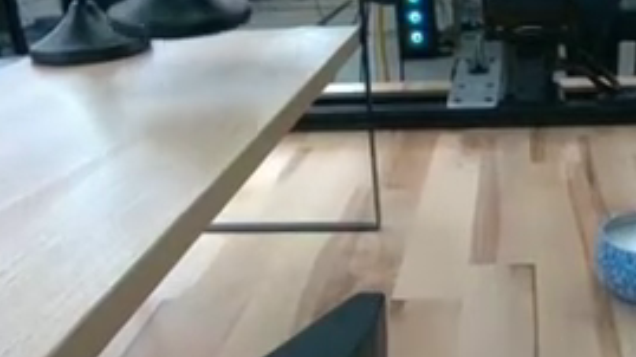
How far is pixel x=166, y=211 from where the picture was taken? A rough figure will do.
=> around 0.27 m
0.4 m — is pixel x=448, y=216 closer than that to the camera?
=> nope
Depth reading at pixel x=216, y=329? A rough figure will do.
=> around 0.49 m
Work out whether pixel x=398, y=112 or pixel x=187, y=239 is the more distant one.
=> pixel x=398, y=112
i need the depth for pixel x=88, y=256
A rough figure will do.
=> around 0.25 m
How far into the scene is pixel x=533, y=46, counting from the camera? A rough figure will do.
=> around 0.77 m
Q: distance between pixel x=166, y=211 and pixel x=448, y=216? A rough figure will do.
=> around 0.36 m
